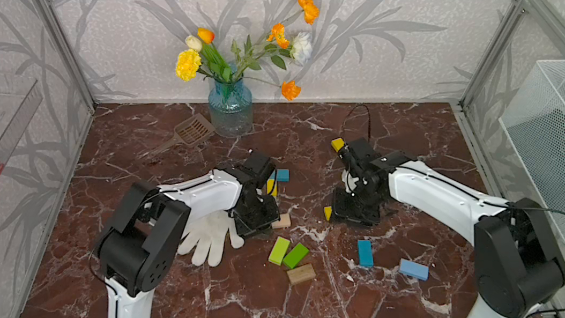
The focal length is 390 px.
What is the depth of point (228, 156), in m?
1.106
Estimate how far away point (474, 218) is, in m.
0.510
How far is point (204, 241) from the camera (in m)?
0.937
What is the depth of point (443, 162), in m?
1.093
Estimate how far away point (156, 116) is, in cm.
120.7
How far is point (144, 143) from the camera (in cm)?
113.5
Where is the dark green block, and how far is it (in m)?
(295, 257), 0.907 m
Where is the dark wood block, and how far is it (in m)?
(304, 273), 0.882 m
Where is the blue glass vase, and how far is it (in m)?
(232, 118), 1.068 m
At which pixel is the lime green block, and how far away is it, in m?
(281, 245), 0.925 m
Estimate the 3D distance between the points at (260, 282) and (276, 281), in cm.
3.7
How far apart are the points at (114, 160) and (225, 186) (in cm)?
55.6
